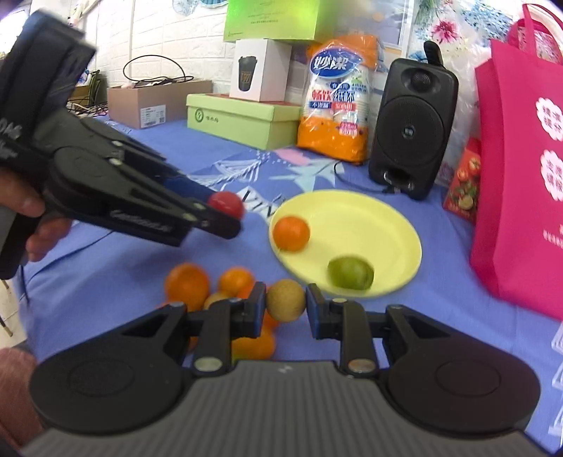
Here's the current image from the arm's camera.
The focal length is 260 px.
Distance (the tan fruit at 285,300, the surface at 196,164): 37.8 cm.
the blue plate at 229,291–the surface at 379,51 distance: Not found.
